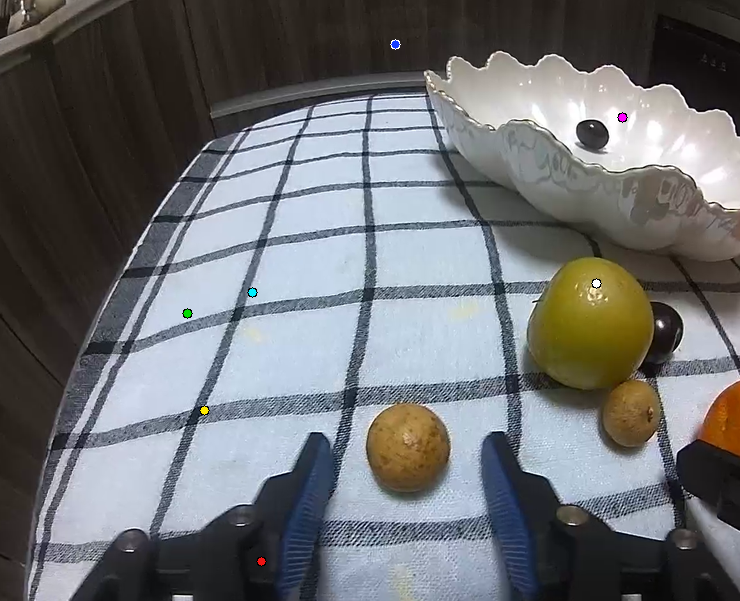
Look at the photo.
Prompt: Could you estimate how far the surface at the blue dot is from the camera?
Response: 666mm

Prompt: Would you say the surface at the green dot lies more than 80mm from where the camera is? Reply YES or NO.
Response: YES

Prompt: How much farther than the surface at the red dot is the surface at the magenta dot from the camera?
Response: 223mm

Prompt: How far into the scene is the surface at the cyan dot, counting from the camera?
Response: 185mm

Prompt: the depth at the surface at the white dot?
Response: 110mm

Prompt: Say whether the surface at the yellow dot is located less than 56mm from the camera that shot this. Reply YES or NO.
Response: NO

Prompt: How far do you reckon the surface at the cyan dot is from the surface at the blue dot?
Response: 708mm

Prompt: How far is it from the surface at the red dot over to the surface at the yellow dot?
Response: 86mm

